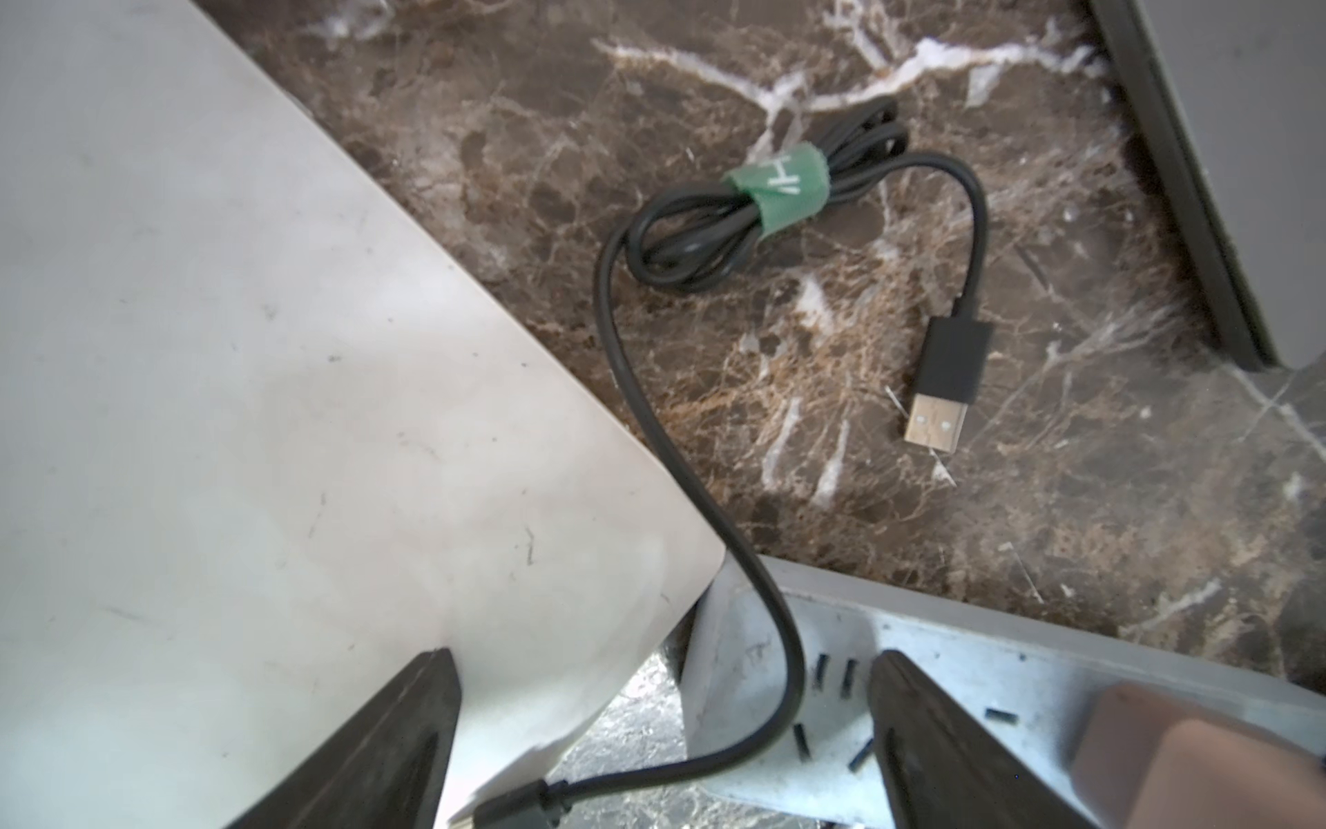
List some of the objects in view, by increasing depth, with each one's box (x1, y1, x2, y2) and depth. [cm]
1. black USB cable: [454, 97, 992, 829], 9.7 cm
2. white power strip: [682, 559, 1326, 829], 9.9 cm

